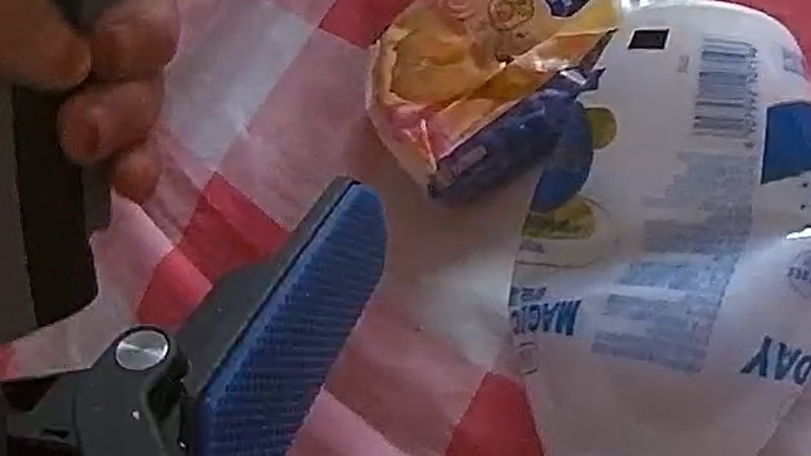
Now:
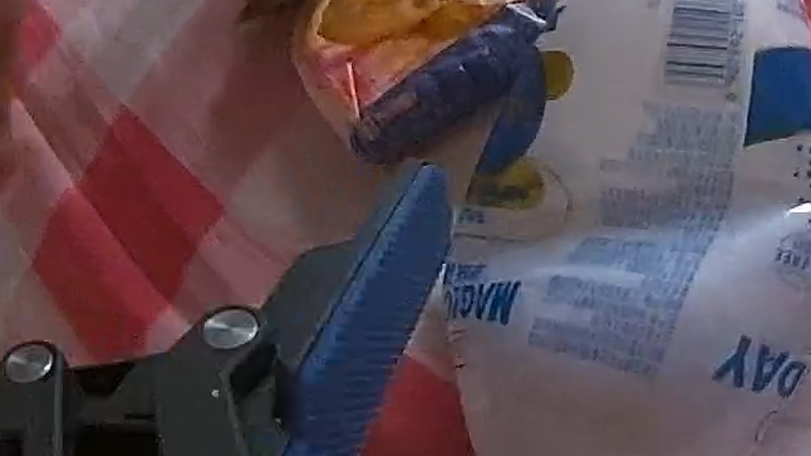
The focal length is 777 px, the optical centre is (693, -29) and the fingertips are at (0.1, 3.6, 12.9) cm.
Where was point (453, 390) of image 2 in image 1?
[523, 392]
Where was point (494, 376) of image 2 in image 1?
[562, 379]
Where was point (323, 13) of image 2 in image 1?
[391, 68]
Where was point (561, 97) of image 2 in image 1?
[607, 146]
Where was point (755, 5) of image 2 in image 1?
[766, 68]
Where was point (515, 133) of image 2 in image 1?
[566, 177]
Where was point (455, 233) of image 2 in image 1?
[515, 260]
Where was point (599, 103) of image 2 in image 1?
[639, 151]
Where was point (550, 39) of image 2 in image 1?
[593, 97]
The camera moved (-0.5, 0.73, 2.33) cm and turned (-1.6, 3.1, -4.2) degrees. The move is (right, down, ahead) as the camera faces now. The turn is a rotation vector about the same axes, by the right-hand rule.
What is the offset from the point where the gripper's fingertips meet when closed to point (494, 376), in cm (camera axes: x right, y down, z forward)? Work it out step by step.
Match in image 1: (562, 379)
Lens distortion: too large to triangulate
Depth ≈ 9.2 cm
Right of the camera ≈ -2.7 cm
Down from the camera ≈ 5.5 cm
Offset = (right, down, depth) - fingertips = (-2.7, 5.5, 9.2) - (0.1, 3.6, 12.9) = (-2.8, 1.9, -3.7) cm
Between the fingers? maybe
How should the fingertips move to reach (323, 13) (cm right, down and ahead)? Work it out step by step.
Match in image 1: (391, 68)
Lens distortion: too large to triangulate
Depth ≈ 15.2 cm
Right of the camera ≈ -7.9 cm
Down from the camera ≈ 0.9 cm
Offset = (right, down, depth) - fingertips = (-7.9, 0.9, 15.2) - (0.1, 3.6, 12.9) = (-8.0, -2.7, 2.3) cm
Between the fingers? no
